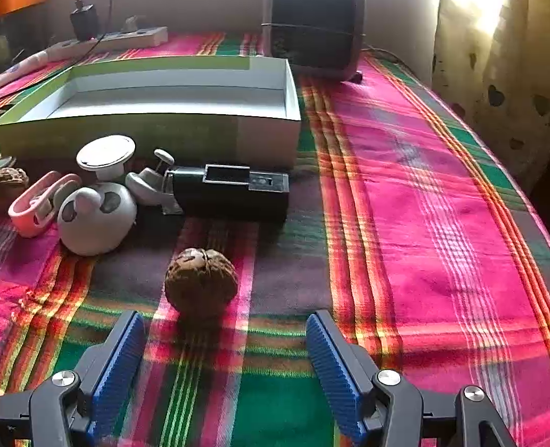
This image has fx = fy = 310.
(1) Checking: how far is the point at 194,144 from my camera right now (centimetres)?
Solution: 19.2
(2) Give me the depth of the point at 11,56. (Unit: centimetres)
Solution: 42.1
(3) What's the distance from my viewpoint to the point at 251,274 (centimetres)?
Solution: 14.3
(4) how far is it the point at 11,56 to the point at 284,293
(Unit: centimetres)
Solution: 73.5
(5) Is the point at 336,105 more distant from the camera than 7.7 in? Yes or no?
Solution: Yes
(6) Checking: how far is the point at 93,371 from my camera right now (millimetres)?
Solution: 69
